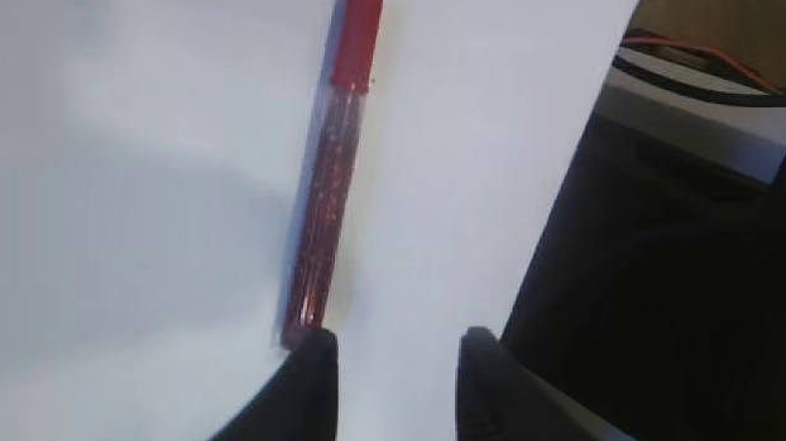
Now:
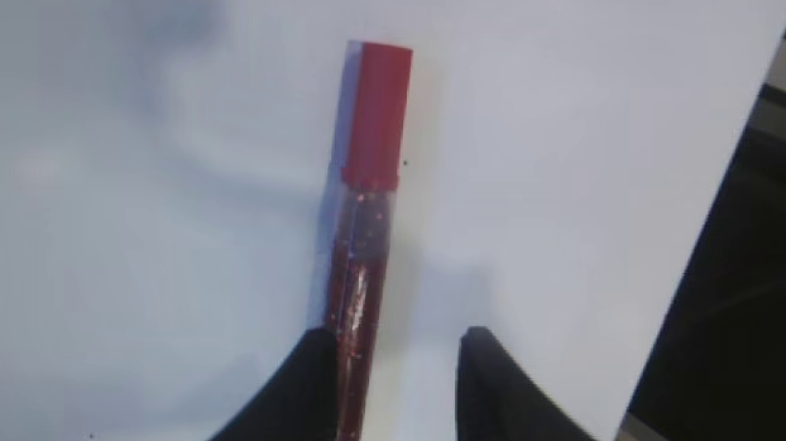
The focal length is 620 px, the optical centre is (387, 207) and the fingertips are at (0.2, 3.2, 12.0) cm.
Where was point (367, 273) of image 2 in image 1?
[342, 155]
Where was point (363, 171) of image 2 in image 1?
[344, 76]
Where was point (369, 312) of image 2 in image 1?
[342, 184]
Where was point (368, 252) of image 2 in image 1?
[344, 139]
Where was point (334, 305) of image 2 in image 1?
[318, 176]
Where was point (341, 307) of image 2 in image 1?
[323, 176]
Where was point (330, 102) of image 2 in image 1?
[322, 29]
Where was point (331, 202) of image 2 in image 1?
[319, 101]
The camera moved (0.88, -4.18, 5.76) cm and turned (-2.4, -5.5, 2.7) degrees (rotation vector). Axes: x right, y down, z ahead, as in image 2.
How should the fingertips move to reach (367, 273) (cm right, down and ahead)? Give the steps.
Same point in image 1: (342, 155)
Lens distortion: small
Without the rotation = (342, 155) rotated by (2.4, 5.5, -2.7) degrees = (399, 130)
Disparity in y = 130 − 273 = -143 px
Pixels from centre = 130 − 207 = -77 px
Depth = (focal length × move down − pixels from centre × move ahead) ÷ disparity = (620 × (-4.18) − (-77) × 5.76) ÷ (-143) = (-2591.6 − (-443.52)) ÷ (-143) = -2148.08 ÷ (-143) = 15.0 cm
Right of the camera = (x − centre x) × depth ÷ focal length = (367 − 387) × 15.0 ÷ 620 = -0.5 cm
Down from the camera = (y − centre y) × depth ÷ focal length = (273 − 207) × 15.0 ÷ 620 = 1.6 cm
Offset = (right, down, depth) − fingertips = (-0.5, 1.6, 15.0) − (0.2, 3.2, 12.0) = (-0.7, -1.6, 3.0) cm
Would the fingertips close on that exact spot? no
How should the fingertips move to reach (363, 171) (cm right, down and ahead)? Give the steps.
Same point in image 1: (344, 76)
Lens distortion: small
Without the rotation = (344, 76) rotated by (2.4, 5.5, -2.7) degrees = (397, 50)
Disparity in y = 50 − 171 = -121 px
Pixels from centre = 50 − 207 = -157 px
Depth = (focal length × move down − pixels from centre × move ahead) ÷ disparity = (620 × (-4.18) − (-157) × 5.76) ÷ (-121) = (-2591.6 − (-904.32)) ÷ (-121) = -1687.28 ÷ (-121) = 13.9 cm
Right of the camera = (x − centre x) × depth ÷ focal length = (363 − 387) × 13.9 ÷ 620 = -0.5 cm
Down from the camera = (y − centre y) × depth ÷ focal length = (171 − 207) × 13.9 ÷ 620 = -0.8 cm
Offset = (right, down, depth) − fingertips = (-0.5, -0.8, 13.9) − (0.2, 3.2, 12.0) = (-0.7, -4.0, 1.9) cm
Would the fingertips close on that exact spot? no
